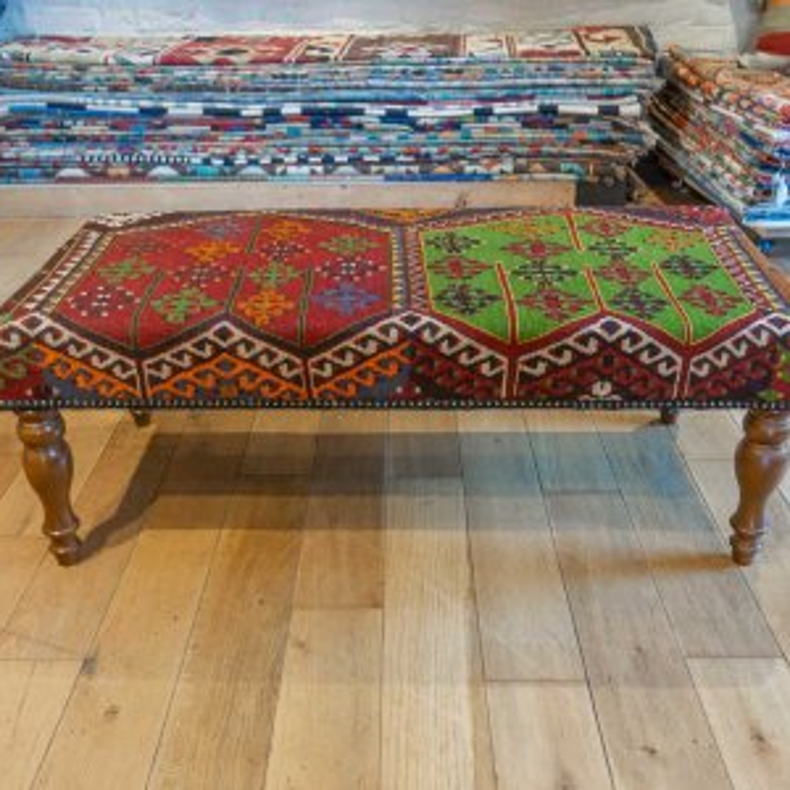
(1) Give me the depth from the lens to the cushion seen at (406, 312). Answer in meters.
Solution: ~1.72 metres
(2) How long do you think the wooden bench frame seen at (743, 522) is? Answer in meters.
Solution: ~1.05 metres
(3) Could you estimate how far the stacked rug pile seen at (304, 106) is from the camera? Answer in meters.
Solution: ~3.15 metres
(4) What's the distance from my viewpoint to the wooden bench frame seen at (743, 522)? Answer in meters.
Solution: ~1.84 metres
